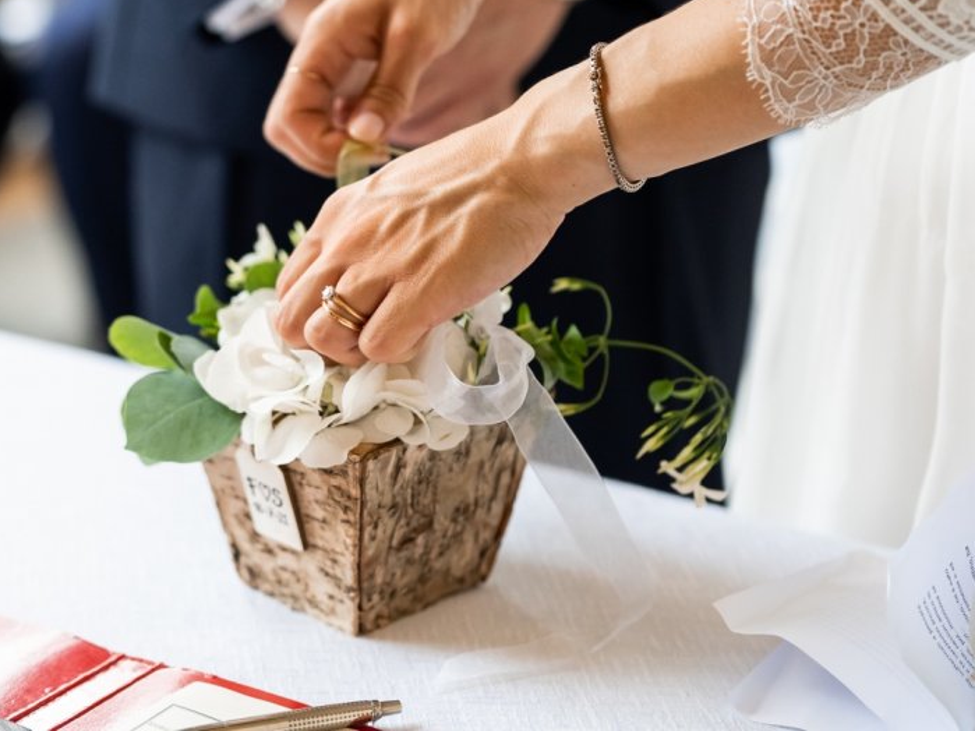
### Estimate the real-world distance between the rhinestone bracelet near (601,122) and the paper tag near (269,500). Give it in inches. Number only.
8

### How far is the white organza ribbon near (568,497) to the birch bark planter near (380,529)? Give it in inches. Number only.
3

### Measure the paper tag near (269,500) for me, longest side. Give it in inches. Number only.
2

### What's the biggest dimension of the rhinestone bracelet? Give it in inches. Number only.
2

